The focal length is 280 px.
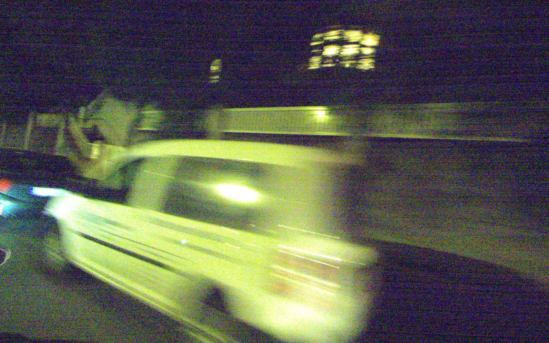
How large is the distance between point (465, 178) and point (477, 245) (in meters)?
1.07

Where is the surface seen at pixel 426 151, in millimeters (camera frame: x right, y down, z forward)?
(2708, -476, 5079)

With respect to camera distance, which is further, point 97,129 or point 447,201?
point 97,129

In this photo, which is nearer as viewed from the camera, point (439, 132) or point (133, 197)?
point (133, 197)

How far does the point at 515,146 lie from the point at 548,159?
438mm

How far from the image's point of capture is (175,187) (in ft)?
8.37

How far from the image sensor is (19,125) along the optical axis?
1582 centimetres

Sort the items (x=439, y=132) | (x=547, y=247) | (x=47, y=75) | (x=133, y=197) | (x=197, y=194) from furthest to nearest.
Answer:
1. (x=47, y=75)
2. (x=439, y=132)
3. (x=547, y=247)
4. (x=133, y=197)
5. (x=197, y=194)

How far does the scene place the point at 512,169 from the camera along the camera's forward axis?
440 cm

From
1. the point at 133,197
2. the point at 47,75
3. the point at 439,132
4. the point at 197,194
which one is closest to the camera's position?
the point at 197,194

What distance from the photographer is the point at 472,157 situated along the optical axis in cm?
471

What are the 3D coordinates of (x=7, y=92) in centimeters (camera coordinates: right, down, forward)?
(-1240, -388, 1306)

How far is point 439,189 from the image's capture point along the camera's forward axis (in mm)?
4913

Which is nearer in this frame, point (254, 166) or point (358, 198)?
point (254, 166)

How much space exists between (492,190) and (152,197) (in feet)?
16.5

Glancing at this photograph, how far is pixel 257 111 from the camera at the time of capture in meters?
7.33

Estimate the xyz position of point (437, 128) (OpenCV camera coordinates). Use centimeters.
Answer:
(297, -89, 517)

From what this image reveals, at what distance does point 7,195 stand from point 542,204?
8.40 meters

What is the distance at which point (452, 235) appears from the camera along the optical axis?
187 inches

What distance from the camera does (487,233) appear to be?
4.53 meters

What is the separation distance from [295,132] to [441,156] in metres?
3.06

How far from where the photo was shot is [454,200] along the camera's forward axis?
15.7 ft

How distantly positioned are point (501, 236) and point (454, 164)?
4.19 ft
